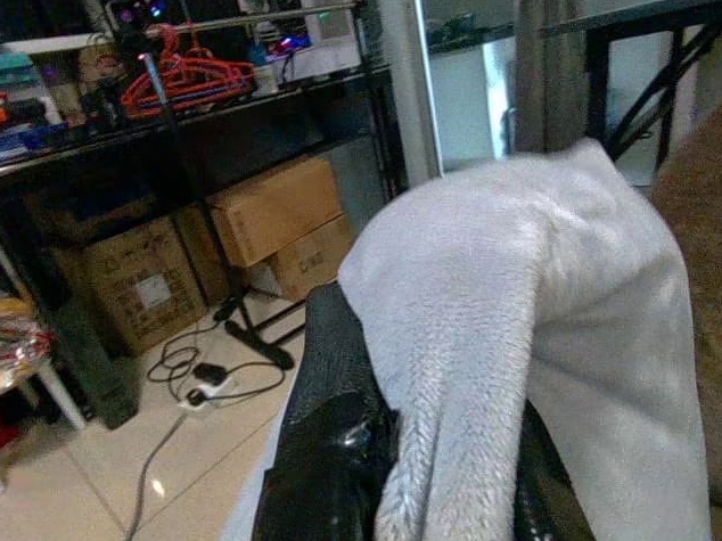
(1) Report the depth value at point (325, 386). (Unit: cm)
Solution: I'd say 6.4 cm.
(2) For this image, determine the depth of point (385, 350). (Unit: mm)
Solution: Approximately 66 mm.
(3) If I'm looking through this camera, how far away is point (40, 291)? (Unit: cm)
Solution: It's roughly 112.8 cm from the lens.
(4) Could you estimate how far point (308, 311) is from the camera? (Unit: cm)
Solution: 8.1 cm from the camera.
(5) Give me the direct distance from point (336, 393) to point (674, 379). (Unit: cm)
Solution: approx 9.4 cm
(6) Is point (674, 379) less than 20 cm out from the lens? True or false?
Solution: True
